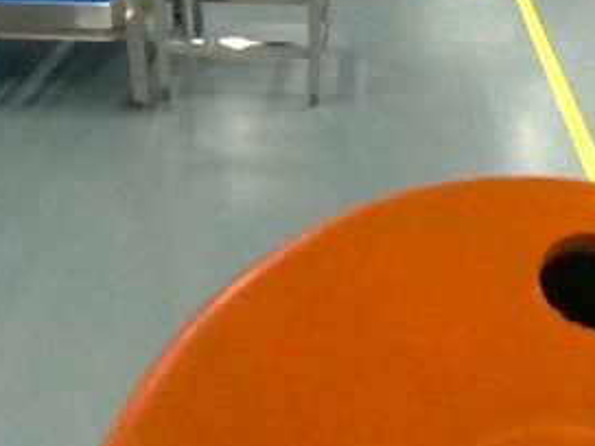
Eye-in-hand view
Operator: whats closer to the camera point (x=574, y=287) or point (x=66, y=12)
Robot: point (x=574, y=287)
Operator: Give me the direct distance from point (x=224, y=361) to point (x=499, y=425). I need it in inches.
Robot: 0.9
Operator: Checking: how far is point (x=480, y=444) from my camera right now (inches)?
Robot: 2.8
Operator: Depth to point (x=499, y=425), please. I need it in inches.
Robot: 2.8
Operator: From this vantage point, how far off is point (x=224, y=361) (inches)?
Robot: 3.0
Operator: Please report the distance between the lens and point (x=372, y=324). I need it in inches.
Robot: 3.1
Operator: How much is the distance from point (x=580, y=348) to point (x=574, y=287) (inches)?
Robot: 0.6
